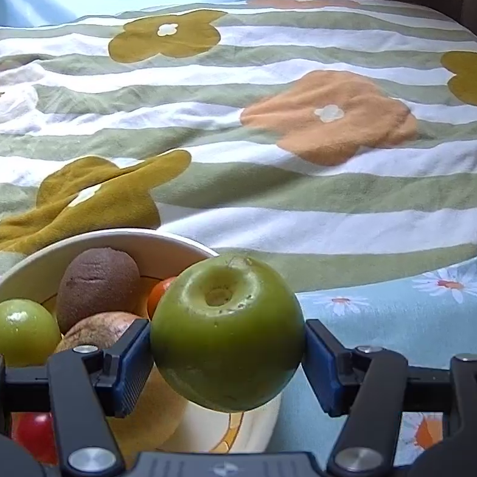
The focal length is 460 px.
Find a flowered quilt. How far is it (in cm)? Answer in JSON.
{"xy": [345, 142], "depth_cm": 66.0}
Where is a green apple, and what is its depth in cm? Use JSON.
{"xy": [226, 328], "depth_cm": 11.6}
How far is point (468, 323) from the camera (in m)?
0.26
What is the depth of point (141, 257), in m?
0.29
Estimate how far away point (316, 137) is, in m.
0.68
